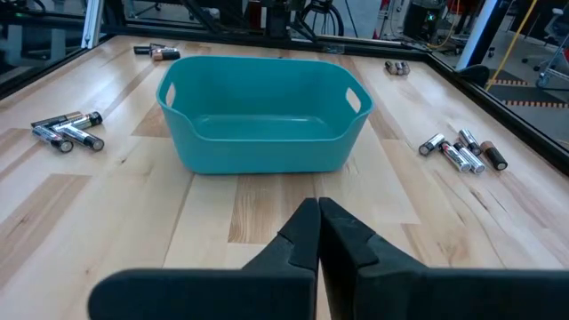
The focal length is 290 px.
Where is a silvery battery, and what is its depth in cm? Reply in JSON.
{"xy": [455, 156], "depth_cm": 35.0}
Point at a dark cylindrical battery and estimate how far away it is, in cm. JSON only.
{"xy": [491, 151], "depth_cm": 36.5}
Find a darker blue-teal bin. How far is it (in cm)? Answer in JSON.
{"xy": [263, 118], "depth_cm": 39.2}
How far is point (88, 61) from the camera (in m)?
0.50
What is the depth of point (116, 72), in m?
0.47
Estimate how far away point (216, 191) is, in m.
0.28
